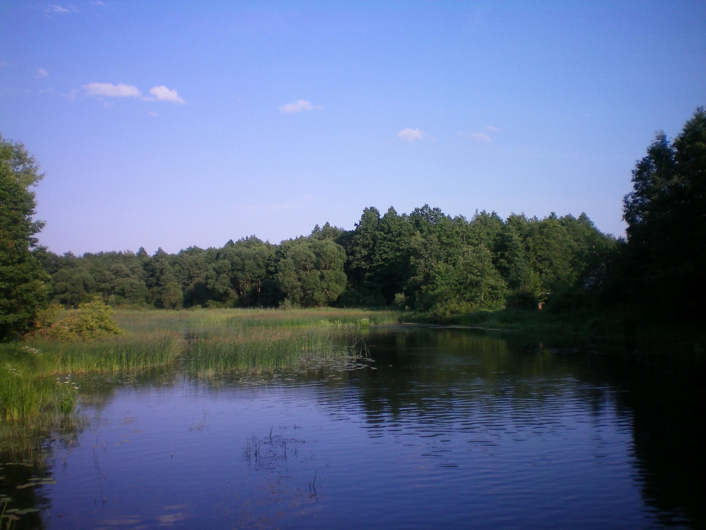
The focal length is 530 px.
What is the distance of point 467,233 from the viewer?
60312 mm

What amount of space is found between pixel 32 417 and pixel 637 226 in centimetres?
2804

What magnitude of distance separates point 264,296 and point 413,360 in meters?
56.1

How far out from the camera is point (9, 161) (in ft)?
106

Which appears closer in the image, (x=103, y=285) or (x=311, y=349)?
(x=311, y=349)

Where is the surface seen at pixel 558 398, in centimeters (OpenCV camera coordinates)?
(538, 349, 1384)

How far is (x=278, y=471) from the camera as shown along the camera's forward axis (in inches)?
345

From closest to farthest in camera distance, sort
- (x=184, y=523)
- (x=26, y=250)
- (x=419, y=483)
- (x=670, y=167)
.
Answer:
(x=184, y=523)
(x=419, y=483)
(x=26, y=250)
(x=670, y=167)

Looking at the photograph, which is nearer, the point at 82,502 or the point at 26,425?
the point at 82,502

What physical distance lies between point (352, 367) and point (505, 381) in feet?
20.5

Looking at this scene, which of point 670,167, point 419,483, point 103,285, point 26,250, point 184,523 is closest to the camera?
point 184,523

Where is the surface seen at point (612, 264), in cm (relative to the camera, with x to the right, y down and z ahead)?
(1467, -5, 2986)

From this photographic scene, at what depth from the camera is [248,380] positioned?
17875 mm

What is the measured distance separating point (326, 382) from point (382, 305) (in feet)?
159

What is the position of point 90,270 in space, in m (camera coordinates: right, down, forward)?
(-36.40, 0.74, 73.50)

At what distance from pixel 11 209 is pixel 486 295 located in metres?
36.1

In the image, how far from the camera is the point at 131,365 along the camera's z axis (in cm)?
2016

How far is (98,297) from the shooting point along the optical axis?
22953 millimetres

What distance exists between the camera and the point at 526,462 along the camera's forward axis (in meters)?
8.87

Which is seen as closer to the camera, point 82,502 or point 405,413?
point 82,502

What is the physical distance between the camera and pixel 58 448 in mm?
10133

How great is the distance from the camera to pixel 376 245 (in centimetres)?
7138

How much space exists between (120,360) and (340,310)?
35.0m
